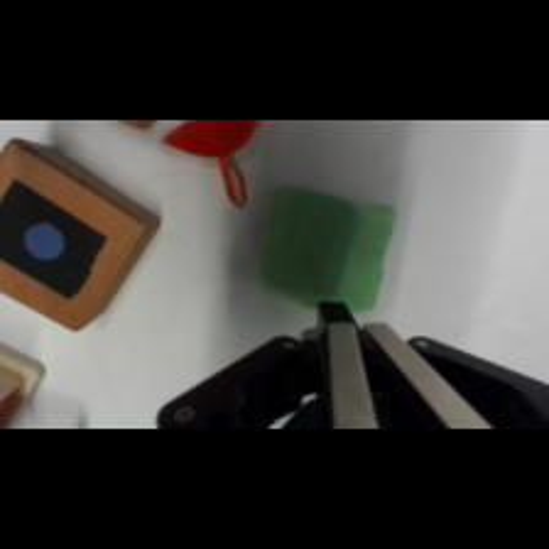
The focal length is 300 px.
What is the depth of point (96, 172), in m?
0.209
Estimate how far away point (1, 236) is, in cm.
17.9
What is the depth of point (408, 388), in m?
0.084
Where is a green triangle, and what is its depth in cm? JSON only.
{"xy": [324, 248], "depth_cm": 19.5}
